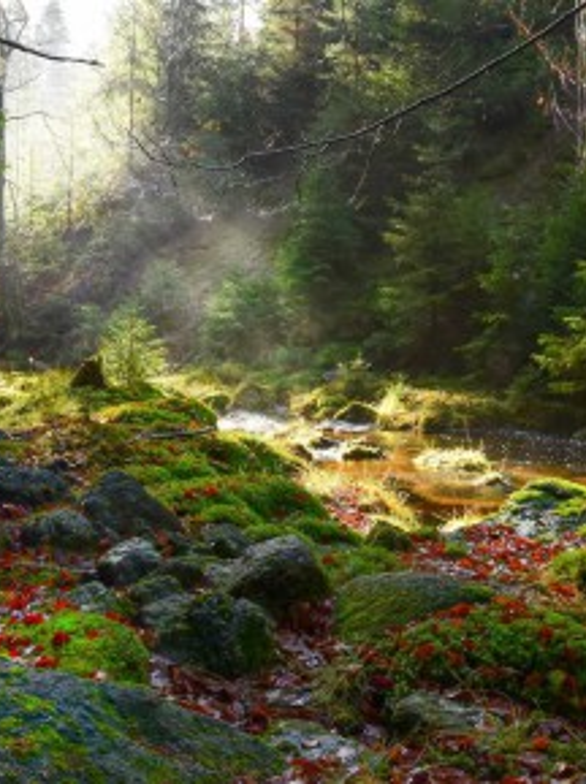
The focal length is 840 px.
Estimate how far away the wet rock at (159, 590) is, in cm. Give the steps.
Endpoints: (128, 596), (180, 580)
Actual size ≈ 34.6 cm
Apparent size = √((180 − 128)² + (596 − 580)²) = 54 px
Depth = focal length × actual size / apparent size = 840 × 34.6 / 54 = 538.2 cm
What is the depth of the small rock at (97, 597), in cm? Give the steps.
Endpoints: (69, 594), (130, 605)
Actual size ≈ 37.5 cm
Apparent size = √((130 − 69)² + (605 − 594)²) = 62 px
Depth = focal length × actual size / apparent size = 840 × 37.5 / 62 = 508.1 cm
